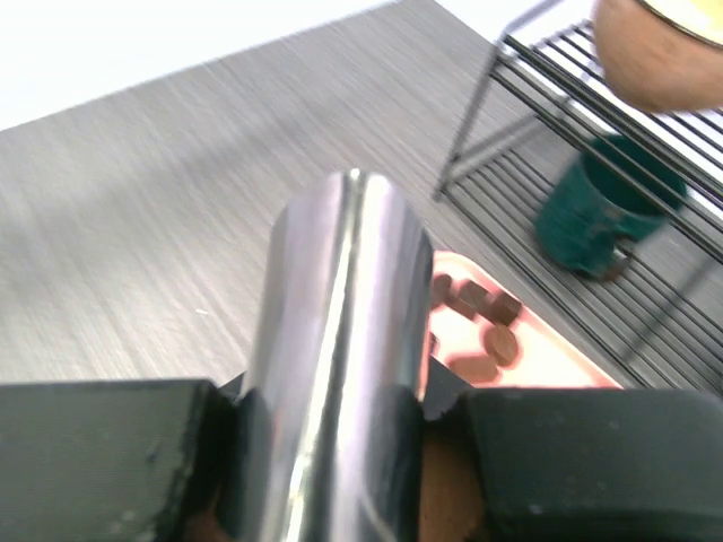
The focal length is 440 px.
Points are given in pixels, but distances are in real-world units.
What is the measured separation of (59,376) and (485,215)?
1.206 ft

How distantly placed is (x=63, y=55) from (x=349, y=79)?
0.30 m

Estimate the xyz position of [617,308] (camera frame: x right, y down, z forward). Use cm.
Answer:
(22.0, 3.3, 38.0)

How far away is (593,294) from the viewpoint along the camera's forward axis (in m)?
0.38

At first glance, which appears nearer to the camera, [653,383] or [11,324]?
[11,324]

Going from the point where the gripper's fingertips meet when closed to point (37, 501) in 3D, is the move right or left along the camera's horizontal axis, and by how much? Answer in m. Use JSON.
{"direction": "left", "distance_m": 0.019}

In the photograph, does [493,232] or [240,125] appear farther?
[240,125]

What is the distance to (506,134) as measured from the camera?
473mm

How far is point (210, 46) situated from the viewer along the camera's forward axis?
0.54 m

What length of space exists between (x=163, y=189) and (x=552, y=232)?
13.41 inches

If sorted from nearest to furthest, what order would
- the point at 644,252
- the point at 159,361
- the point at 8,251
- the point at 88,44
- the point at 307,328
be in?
the point at 307,328 → the point at 159,361 → the point at 8,251 → the point at 644,252 → the point at 88,44

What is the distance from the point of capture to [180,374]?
31.3cm

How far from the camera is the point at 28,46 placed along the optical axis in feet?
1.43

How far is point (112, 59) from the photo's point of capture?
0.49 metres

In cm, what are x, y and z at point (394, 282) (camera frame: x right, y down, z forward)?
(0.6, 0.2, 8.5)

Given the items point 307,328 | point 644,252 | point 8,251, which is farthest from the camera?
point 644,252

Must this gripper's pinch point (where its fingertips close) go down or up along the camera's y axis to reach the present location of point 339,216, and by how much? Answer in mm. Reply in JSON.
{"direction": "up", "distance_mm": 29}

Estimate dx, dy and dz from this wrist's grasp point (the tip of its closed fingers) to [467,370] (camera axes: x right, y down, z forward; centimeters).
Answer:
(8.1, 5.7, 18.2)

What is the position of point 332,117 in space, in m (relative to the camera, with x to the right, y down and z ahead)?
(-0.032, -0.160, 0.464)

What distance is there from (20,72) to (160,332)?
0.34 metres

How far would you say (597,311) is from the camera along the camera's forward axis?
37.7 cm

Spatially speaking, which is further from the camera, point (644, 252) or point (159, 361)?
point (644, 252)

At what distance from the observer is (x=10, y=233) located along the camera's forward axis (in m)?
0.35

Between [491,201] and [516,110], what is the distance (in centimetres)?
15.1

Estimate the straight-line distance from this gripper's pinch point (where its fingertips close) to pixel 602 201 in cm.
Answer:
25.2

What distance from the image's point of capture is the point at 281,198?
403 mm

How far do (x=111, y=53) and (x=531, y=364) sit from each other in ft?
1.77
